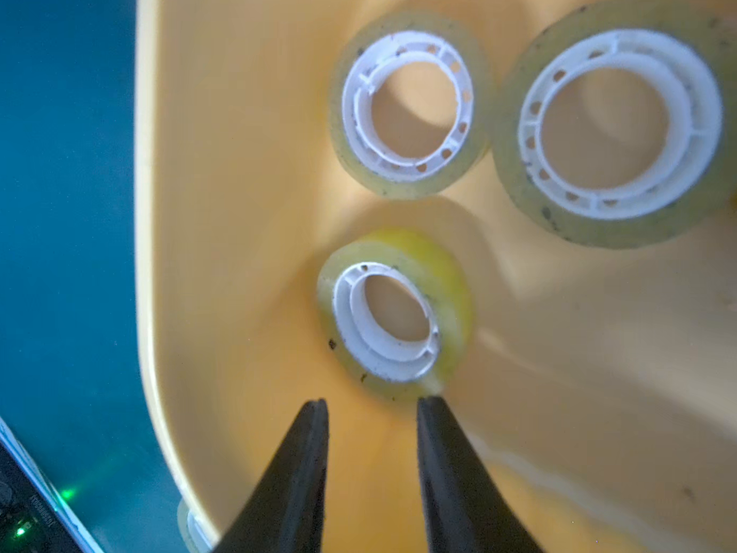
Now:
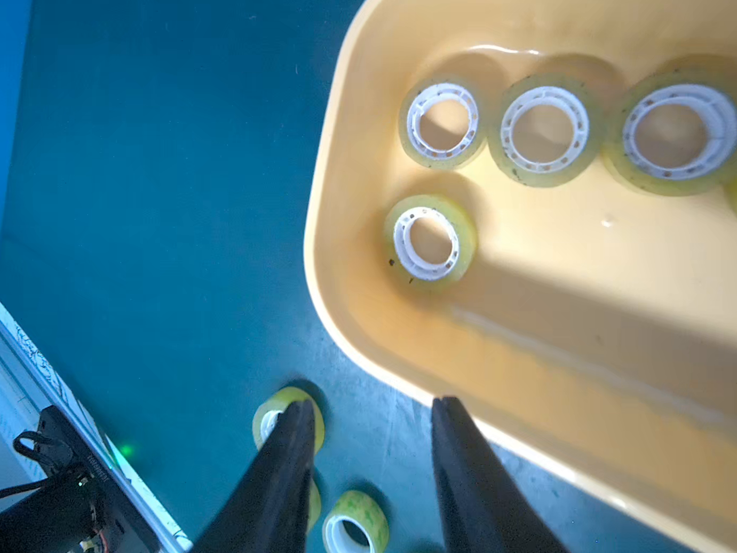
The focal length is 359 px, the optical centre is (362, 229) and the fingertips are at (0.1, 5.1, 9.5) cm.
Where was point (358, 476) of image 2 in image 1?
out of view
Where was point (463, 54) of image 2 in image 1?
out of view
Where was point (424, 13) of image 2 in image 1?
out of view
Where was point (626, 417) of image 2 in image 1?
out of view
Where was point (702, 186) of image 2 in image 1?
out of view
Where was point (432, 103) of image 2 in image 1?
[389, 71]
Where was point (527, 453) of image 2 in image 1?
out of view
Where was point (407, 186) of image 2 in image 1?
[358, 216]
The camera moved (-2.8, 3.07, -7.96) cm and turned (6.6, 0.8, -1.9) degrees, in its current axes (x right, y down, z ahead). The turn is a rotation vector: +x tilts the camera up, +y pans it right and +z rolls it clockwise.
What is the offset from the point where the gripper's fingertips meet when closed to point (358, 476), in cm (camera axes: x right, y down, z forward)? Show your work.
Same point in image 1: out of view, so can't triangulate
Estimated depth ~ 23.7 cm
Right of the camera ~ -0.2 cm
Down from the camera ~ 15.2 cm
From the fingertips = (right, down, depth) - fingertips = (-0.2, 15.2, 23.7) - (0.1, 5.1, 9.5) = (-0.3, 10.1, 14.2) cm
Is that point where the fingertips would close? no
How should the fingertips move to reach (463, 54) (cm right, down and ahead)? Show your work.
Same point in image 1: out of view, so can't triangulate
Estimated depth ~ 17.5 cm
Right of the camera ~ 4.9 cm
Down from the camera ~ -7.9 cm
From the fingertips = (right, down, depth) - fingertips = (4.9, -7.9, 17.5) - (0.1, 5.1, 9.5) = (4.8, -13.0, 8.0) cm
Is that point where the fingertips would close? no
